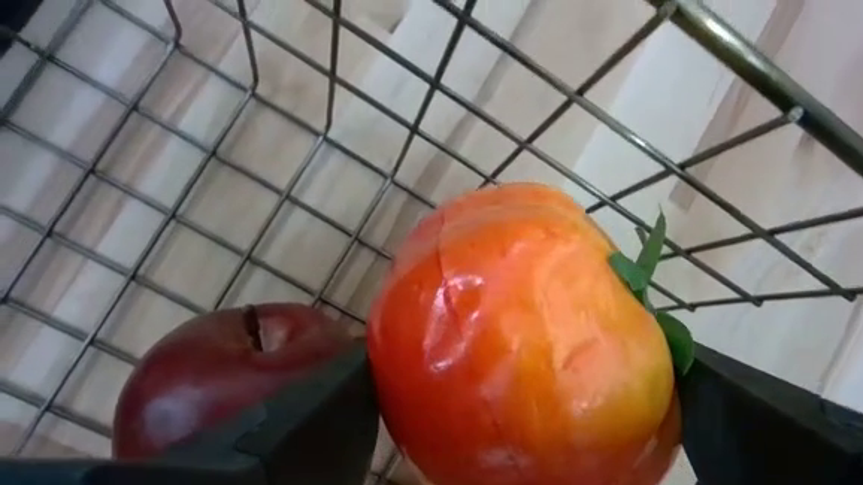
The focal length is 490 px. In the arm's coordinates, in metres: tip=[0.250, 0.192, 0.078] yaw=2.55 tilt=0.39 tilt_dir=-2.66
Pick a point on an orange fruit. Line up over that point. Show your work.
Orange fruit: at (515, 351)
Where the gripper would land: (526, 357)
Offset right in the image ~ -0.010 m
Offset up in the image ~ 0.006 m
Image right, in the arm's axes = (cos(yaw), sin(yaw)) = (cos(2.55), sin(2.55)) = (-0.830, 0.558)
Image up, in the arm's axes = (-sin(yaw), cos(yaw)) = (-0.558, -0.830)
Move = offset right * image right + offset up * image up = -0.010 * (-0.830, 0.558) + 0.006 * (-0.558, -0.830) = (0.005, -0.011) m
Goal = tip + move = (0.250, 0.192) + (0.005, -0.011) = (0.255, 0.181) m
Length of the move = sqrt(0.005**2 + (-0.011)**2) = 0.012 m
Lined up before moving (within 0.02 m)? 0.012 < 0.02, so yes
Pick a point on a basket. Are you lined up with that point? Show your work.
Basket: at (777, 81)
Where the gripper would land: (526, 357)
Offset right in the image ~ 0.032 m
Offset up in the image ~ 0.051 m
Image right, in the arm's axes = (cos(yaw), sin(yaw)) = (cos(2.55), sin(2.55)) = (-0.830, 0.558)
Image up, in the arm's axes = (-sin(yaw), cos(yaw)) = (-0.558, -0.830)
Move = offset right * image right + offset up * image up = 0.032 * (-0.830, 0.558) + 0.051 * (-0.558, -0.830) = (-0.055, -0.024) m
Goal = tip + move = (0.250, 0.192) + (-0.055, -0.024) = (0.195, 0.168) m
Length of the move = sqrt((-0.055)**2 + (-0.024)**2) = 0.060 m
Lined up (within 0.02 m)? 0.060 >= 0.02, so no
